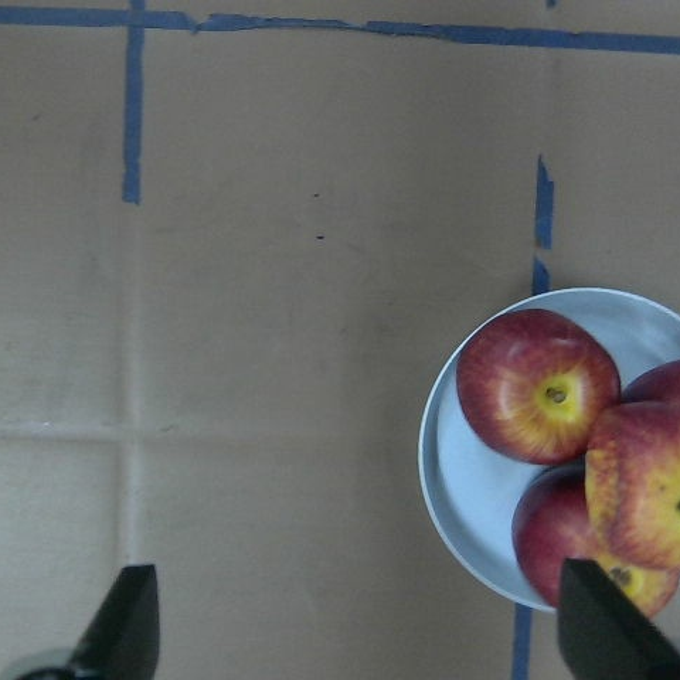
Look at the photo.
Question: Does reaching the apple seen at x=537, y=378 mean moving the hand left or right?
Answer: right

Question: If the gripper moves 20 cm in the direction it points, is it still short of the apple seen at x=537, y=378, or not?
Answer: no

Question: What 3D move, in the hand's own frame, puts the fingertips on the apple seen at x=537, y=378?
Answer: right: 9.7 cm, up: 2.6 cm, forward: 15.3 cm

